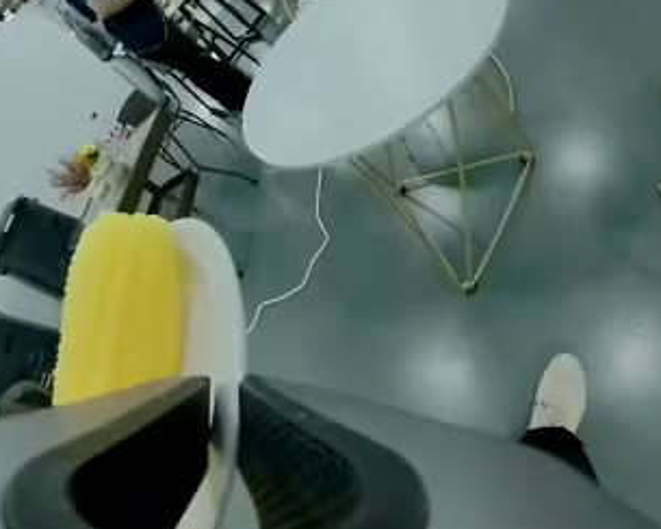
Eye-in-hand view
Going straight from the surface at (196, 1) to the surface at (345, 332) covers 297 centimeters.
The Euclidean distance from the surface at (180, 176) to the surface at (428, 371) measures 134 centimeters.
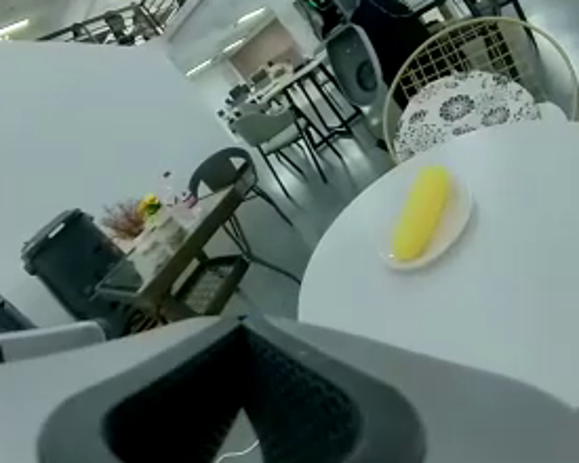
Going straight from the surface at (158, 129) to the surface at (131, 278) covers 253 centimeters.
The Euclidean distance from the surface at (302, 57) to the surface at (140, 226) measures 231 centimeters.
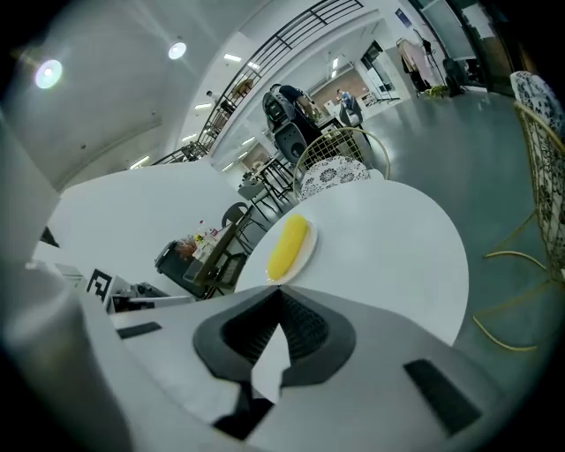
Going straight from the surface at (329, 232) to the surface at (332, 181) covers 55 centimeters.
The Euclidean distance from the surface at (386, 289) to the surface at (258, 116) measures 508 centimeters.
